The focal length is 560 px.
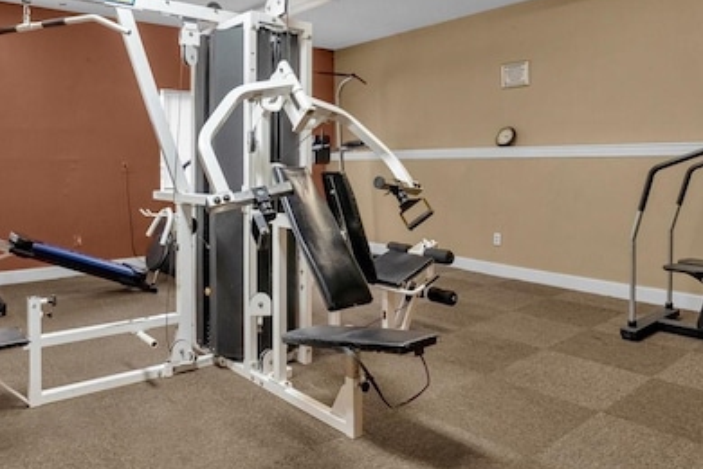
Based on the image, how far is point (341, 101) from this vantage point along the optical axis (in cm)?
708

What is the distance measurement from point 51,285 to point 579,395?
169 inches

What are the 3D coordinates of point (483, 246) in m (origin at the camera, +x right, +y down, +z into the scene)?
(1.29, 0.09, 5.71)

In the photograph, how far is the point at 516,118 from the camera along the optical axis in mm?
5318

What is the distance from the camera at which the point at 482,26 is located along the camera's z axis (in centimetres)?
547

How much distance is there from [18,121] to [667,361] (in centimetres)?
527

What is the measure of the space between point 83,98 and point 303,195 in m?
3.64

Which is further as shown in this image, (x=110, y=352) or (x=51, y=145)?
(x=51, y=145)

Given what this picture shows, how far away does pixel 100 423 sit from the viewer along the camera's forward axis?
2.45m

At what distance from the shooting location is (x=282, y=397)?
107 inches

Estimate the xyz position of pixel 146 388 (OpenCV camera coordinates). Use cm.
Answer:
(-103, 77, 281)

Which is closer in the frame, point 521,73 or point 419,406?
point 419,406

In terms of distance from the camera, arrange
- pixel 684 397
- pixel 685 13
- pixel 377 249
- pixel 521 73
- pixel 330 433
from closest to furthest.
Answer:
1. pixel 330 433
2. pixel 684 397
3. pixel 685 13
4. pixel 521 73
5. pixel 377 249

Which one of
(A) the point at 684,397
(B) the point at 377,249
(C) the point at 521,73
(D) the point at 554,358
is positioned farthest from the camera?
(B) the point at 377,249

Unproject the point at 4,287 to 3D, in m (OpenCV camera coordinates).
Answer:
(-3.08, 0.47, 4.77)

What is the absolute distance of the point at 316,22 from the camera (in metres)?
5.67

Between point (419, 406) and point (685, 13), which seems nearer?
point (419, 406)

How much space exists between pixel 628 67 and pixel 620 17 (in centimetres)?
42

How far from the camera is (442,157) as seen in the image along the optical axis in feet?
19.6

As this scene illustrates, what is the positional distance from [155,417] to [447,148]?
4.26 meters

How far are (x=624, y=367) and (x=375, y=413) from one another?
1543 mm

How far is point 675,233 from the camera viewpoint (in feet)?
14.8

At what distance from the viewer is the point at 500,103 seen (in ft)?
17.8
